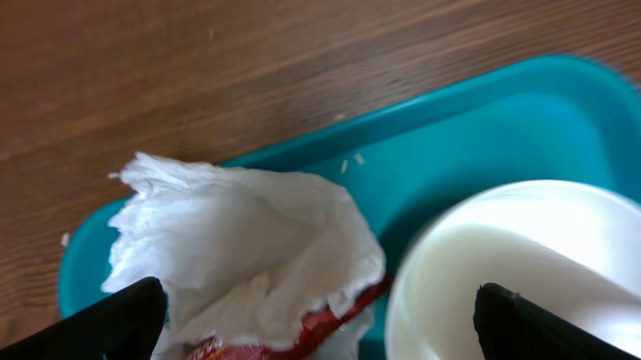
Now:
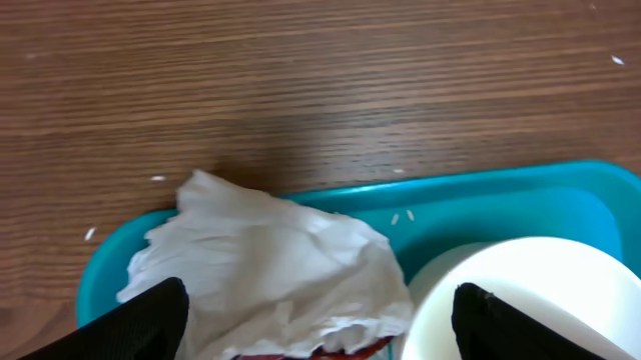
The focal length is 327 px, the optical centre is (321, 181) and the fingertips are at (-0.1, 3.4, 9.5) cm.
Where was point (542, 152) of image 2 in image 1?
[489, 63]
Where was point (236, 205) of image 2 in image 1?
[182, 179]
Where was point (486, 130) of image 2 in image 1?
[422, 55]
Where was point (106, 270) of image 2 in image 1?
[81, 266]
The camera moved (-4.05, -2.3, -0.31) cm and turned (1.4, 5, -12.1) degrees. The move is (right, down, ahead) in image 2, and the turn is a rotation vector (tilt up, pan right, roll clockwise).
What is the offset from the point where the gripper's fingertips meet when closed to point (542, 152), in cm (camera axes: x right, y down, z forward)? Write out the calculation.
Match in image 1: (489, 63)
Lens distortion: small
Corrected for the turn = (489, 63) rotated by (-1.4, -5, 12.1) degrees = (472, 110)
Parallax in x = 472 - 542 = -70 px
Pixels from centre = 472 - 321 = 151 px
Depth = (focal length * move right - pixels from centre * move ahead) / parallax = (327 * (-4.05) - 151 * (-0.31)) / (-70) = (-1324.35 - (-46.81)) / (-70) = -1277.54 / (-70) = 18.3 cm
Right of the camera: about 12.5 cm
Down from the camera: about -1.6 cm
Offset = (right, down, depth) - fingertips = (12.5, -1.6, 18.3) - (-0.1, 3.4, 9.5) = (12.6, -5.0, 8.8) cm
Between the fingers? no
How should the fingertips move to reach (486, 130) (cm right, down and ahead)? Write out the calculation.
Match in image 1: (422, 55)
Lens distortion: small
Corrected for the turn = (422, 55) rotated by (-1.4, -5, 12.1) degrees = (413, 87)
Parallax in x = 413 - 486 = -73 px
Pixels from centre = 413 - 321 = 92 px
Depth = (focal length * move right - pixels from centre * move ahead) / parallax = (327 * (-4.05) - 92 * (-0.31)) / (-73) = (-1324.35 - (-28.52)) / (-73) = -1295.83 / (-73) = 17.8 cm
Right of the camera = (x - centre x) * depth / focal length = (486 - 321) * 17.8 / 327 = 9.0 cm
Down from the camera = (y - centre y) * depth / focal length = (130 - 181) * 17.8 / 327 = -2.8 cm
Offset = (right, down, depth) - fingertips = (9.0, -2.8, 17.8) - (-0.1, 3.4, 9.5) = (9.1, -6.2, 8.3) cm
Between the fingers? no
